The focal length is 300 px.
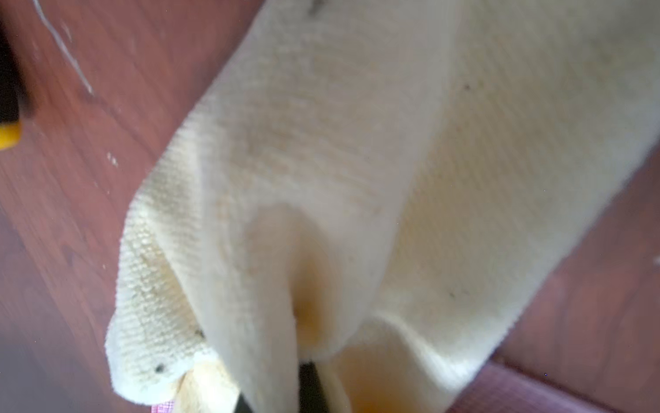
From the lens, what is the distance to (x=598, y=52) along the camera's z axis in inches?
2.61

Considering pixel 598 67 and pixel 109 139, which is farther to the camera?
pixel 109 139

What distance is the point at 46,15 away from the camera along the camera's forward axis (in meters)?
0.088

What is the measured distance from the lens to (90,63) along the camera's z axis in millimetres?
93

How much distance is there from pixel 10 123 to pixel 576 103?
18.8 cm

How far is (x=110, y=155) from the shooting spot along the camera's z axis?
10.9 cm

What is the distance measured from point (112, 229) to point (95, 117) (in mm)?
50

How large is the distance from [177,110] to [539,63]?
101mm

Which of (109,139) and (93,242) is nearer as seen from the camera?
(109,139)

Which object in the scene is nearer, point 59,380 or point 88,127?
point 88,127

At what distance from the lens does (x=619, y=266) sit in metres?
0.087

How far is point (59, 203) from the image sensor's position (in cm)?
12.8

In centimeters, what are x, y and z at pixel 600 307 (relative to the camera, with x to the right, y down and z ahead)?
(7.1, 2.4, 9.3)

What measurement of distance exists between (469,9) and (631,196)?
0.055 meters

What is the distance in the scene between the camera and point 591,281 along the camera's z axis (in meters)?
0.090

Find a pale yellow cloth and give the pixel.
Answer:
(380, 151)

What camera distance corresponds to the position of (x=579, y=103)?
7.0cm

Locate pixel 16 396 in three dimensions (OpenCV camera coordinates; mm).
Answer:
(-293, 167, 250)
